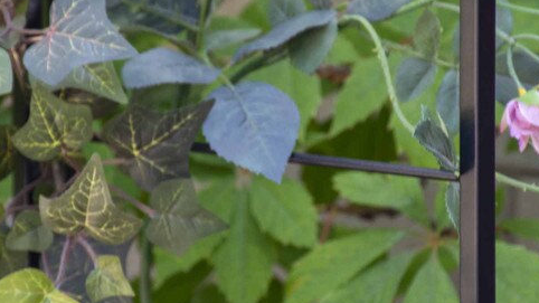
1. Planning a pinch grasp: is the variegated ivy leaf @ x=76, y=37 narrower than the 2.4 cm finger gap? (Y/N)
N
2. Estimate how far from the lens the variegated ivy leaf @ x=76, y=37 is. Reply in plain English.
The depth is 90 cm.
3. If I'm looking through this camera, how far away is the black metal rod @ x=352, y=166? Reply in plain English.
Roughly 90 cm from the viewpoint.
